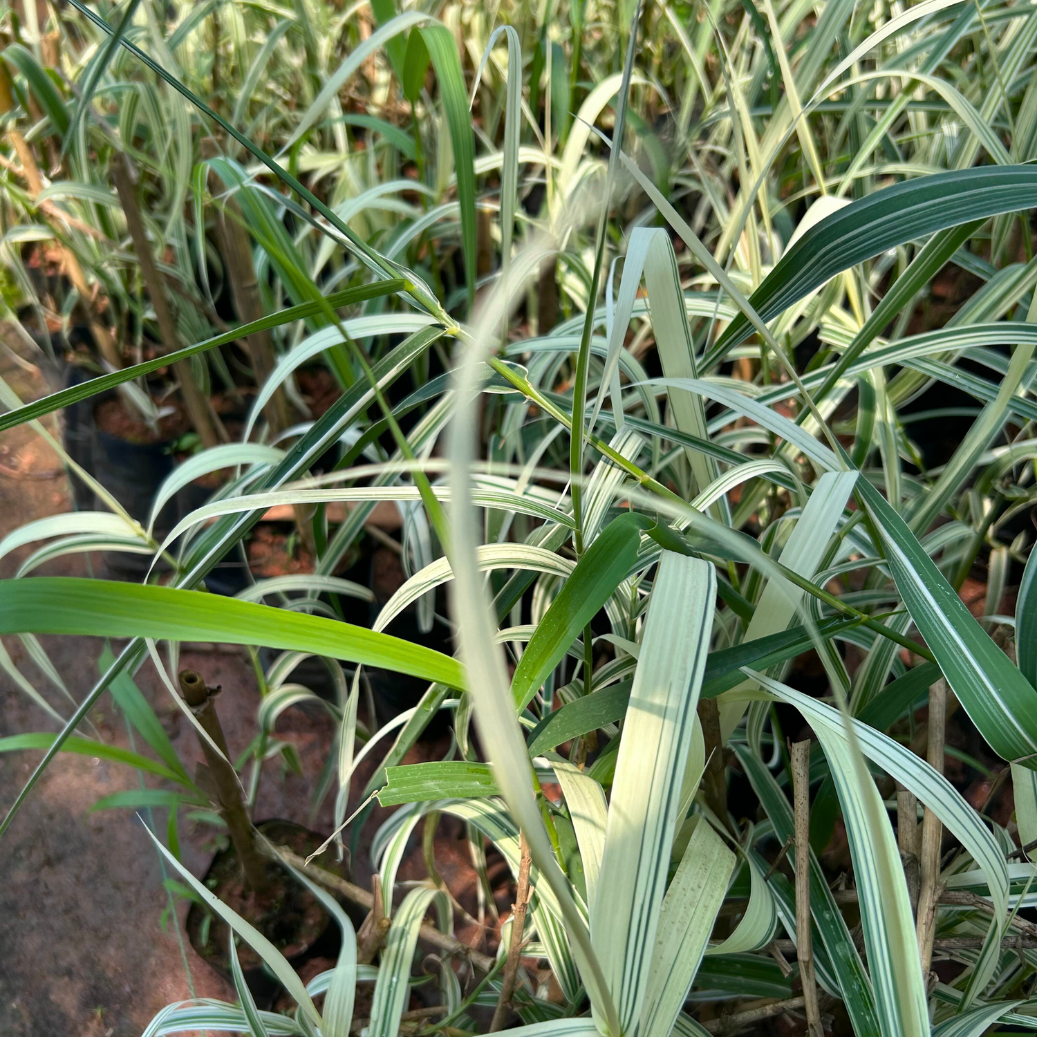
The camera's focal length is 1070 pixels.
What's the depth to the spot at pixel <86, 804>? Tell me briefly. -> The depth of the spot at pixel <86, 804> is 114.5 cm.
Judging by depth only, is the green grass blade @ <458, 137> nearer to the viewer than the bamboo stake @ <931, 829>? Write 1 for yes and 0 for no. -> 0
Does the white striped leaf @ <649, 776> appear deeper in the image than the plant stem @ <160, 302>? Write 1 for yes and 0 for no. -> 0
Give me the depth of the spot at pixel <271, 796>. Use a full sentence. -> Looking through the camera, the spot at pixel <271, 796> is about 113.7 cm away.
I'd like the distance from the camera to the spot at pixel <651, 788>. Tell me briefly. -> The depth of the spot at pixel <651, 788> is 45.3 cm.
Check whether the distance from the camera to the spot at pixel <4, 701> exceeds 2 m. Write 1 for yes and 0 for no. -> 0
